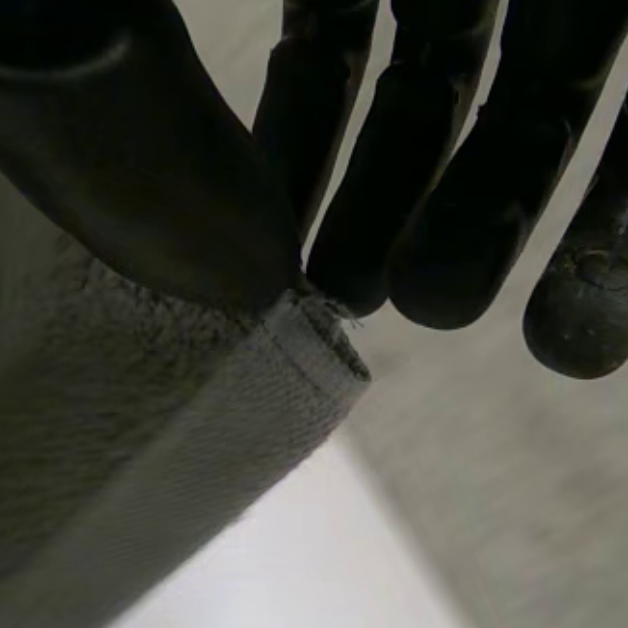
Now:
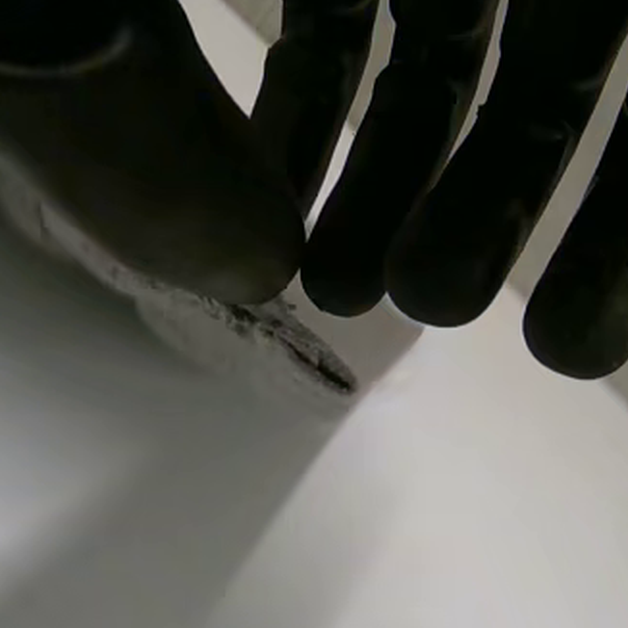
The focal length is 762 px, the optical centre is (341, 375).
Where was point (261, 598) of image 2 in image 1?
out of view
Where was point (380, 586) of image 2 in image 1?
out of view
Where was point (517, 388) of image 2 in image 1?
out of view
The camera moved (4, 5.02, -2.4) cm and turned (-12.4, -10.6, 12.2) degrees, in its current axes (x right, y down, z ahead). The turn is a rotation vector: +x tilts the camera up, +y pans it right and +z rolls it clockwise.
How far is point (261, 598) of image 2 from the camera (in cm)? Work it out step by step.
Same point in image 1: out of view, so can't triangulate
Depth by eye ≈ 28.7 cm
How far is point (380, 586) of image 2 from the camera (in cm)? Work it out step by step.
Same point in image 1: out of view, so can't triangulate
Depth by eye ≈ 33.0 cm
